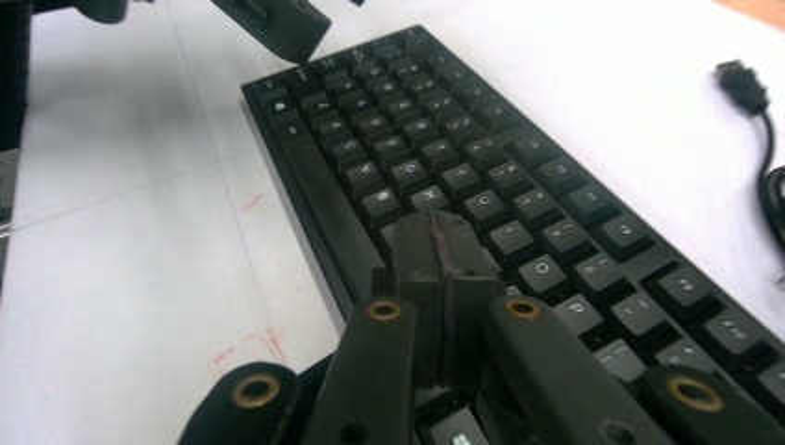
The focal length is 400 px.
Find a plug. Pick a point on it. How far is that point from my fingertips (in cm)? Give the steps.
Where the fingertips would meet: at (423, 245), depth ≈ 11.2 cm
Plug: at (739, 86), depth ≈ 23.7 cm
Ahead = object depth - fingertip depth = 23.7 - 11.2 = 12.5 cm
Right of the fingertips ≈ 19.7 cm
Down from the fingertips ≈ -8.7 cm
Distance = sqrt(ahead^2 + right^2 + down^2) = sqrt(12.5^2 + 19.7^2 + (-8.7)^2) = 24.9 cm
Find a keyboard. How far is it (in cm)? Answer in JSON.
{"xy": [398, 139], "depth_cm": 19.9}
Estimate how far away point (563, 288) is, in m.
0.149
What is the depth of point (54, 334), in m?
0.167
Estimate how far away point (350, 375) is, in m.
0.056
